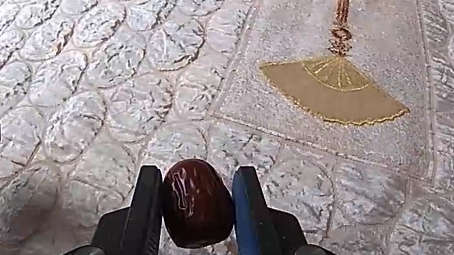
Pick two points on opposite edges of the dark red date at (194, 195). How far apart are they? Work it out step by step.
True size: about 2.6 cm
Edges: (185, 160), (207, 246)
Apparent size = sqrt((207 - 185)^2 + (246 - 160)^2) = 89 px
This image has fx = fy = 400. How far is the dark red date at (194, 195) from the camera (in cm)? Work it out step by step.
Distance from the camera = focal length * true size / apparent size = 400 * 2.6 / 89 = 11.7 cm
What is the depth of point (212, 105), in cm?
19.1
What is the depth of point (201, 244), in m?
0.108
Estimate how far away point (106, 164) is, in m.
0.174
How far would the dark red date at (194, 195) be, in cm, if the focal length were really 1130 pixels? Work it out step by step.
Distance from the camera = focal length * true size / apparent size = 1130 * 2.6 / 89 = 33.0 cm
